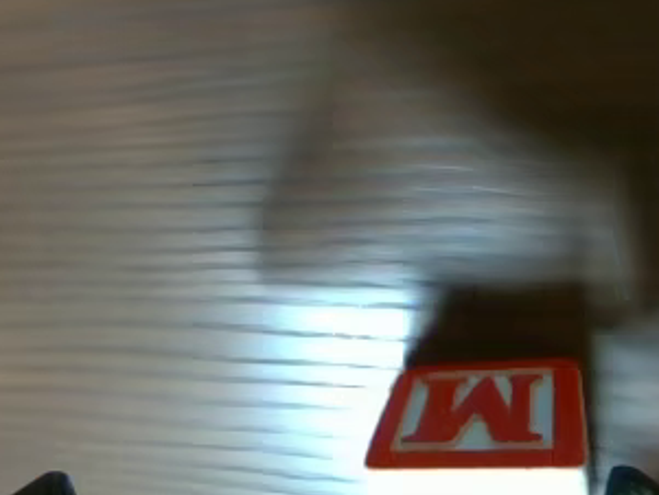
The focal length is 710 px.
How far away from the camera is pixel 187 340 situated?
0.136 m

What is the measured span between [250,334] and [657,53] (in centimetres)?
8.1

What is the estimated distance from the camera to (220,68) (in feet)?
0.384

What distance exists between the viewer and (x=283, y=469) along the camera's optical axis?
0.459 feet

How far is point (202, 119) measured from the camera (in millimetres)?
121

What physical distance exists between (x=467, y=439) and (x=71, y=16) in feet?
0.310

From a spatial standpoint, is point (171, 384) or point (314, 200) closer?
point (314, 200)

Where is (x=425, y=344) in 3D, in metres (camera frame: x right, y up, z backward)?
(0.017, -0.017, -0.123)

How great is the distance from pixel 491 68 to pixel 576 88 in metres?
0.013

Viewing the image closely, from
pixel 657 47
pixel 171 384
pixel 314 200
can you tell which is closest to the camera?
pixel 657 47

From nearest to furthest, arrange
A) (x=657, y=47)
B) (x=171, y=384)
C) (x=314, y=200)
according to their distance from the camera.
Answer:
1. (x=657, y=47)
2. (x=314, y=200)
3. (x=171, y=384)

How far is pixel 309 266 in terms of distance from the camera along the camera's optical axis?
124 mm

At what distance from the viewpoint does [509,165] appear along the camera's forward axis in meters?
0.110

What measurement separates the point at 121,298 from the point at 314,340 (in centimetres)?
3.9

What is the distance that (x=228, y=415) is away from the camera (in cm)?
13.9

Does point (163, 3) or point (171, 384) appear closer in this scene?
point (163, 3)

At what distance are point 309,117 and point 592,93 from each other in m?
0.043

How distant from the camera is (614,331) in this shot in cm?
11.3

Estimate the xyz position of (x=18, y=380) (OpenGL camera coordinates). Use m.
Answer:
(-0.067, -0.029, -0.151)

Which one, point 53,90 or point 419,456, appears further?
point 53,90

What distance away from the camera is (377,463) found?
0.101m

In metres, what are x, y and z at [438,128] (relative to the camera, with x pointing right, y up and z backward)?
(0.017, 0.018, -0.111)

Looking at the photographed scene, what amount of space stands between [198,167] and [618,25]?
7.0 cm
